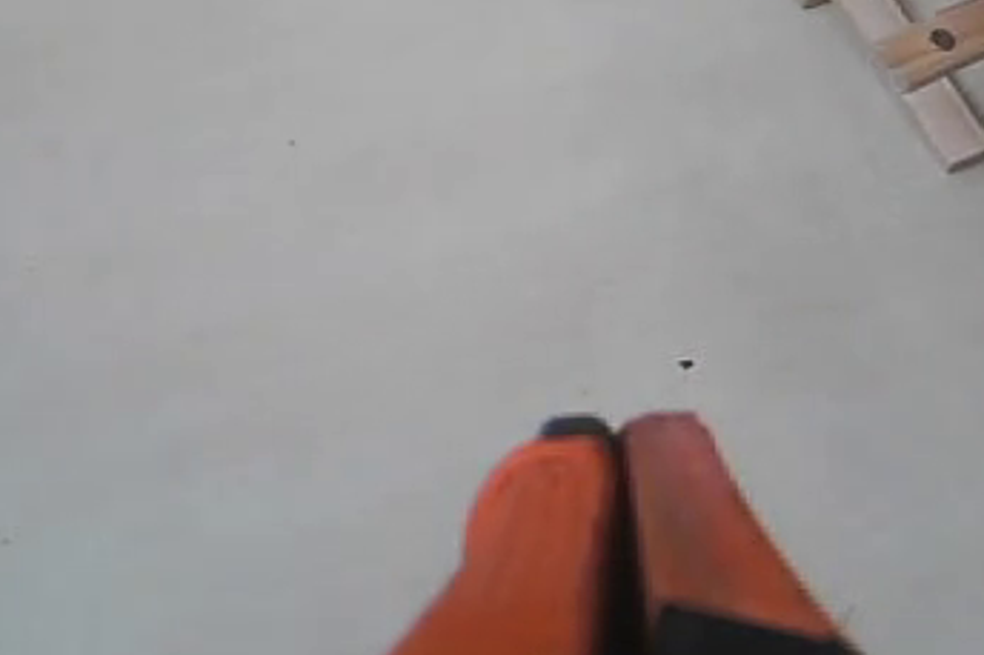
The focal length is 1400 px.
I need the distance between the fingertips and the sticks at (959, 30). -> 36.1 cm
